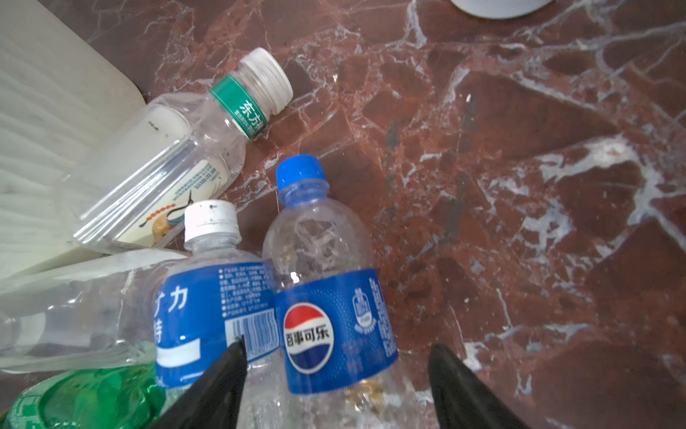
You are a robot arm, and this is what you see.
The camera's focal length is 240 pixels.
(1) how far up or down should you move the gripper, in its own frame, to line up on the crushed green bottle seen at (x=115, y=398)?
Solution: down: 5.5 cm
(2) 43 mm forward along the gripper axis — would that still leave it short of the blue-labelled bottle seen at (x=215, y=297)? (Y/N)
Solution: N
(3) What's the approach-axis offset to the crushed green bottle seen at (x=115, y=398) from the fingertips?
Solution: 1.5 cm
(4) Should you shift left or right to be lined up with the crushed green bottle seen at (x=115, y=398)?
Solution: left
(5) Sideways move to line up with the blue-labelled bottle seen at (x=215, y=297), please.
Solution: left: 5.5 cm
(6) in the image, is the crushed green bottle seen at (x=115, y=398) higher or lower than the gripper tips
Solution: lower
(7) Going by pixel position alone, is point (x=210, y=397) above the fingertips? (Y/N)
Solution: N
